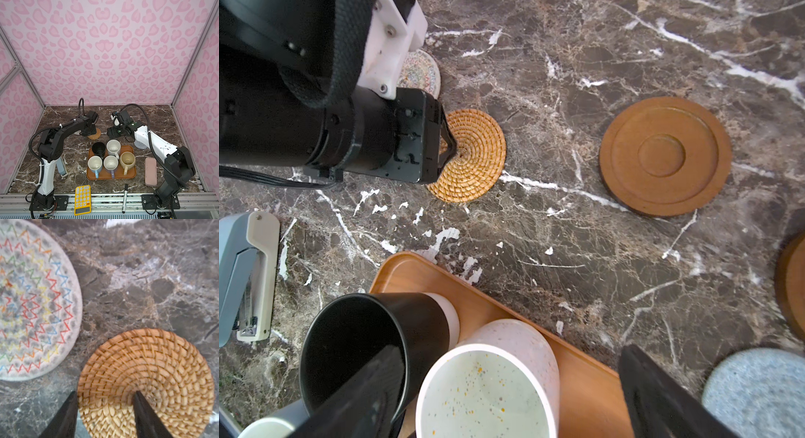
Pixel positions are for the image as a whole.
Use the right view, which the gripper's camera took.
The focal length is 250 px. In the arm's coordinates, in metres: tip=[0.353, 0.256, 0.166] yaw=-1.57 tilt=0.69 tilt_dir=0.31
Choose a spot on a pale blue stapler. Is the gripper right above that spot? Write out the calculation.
Pale blue stapler: pixel (231, 281)
Spot straight below the gripper: (544, 303)
Gap right in the image ≈ -0.353 m
Gap up in the image ≈ 0.021 m
Image right, in the arm's axes = (cos(yaw), sin(yaw)) = (cos(-1.57), sin(-1.57)) = (0.001, -1.000)
Image up, in the arm's axes = (-sin(yaw), cos(yaw)) = (1.000, 0.001)
Move = gap right × image right + gap up × image up = -0.353 × (0.001, -1.000) + 0.021 × (1.000, 0.001) = (0.021, 0.353) m
Goal = tip + move = (0.353, 0.256) + (0.021, 0.353) = (0.374, 0.609) m
Distance to move = √(0.021² + 0.353²) = 0.354 m
Lined up (within 0.02 m)? 0.354 ≥ 0.02, so no
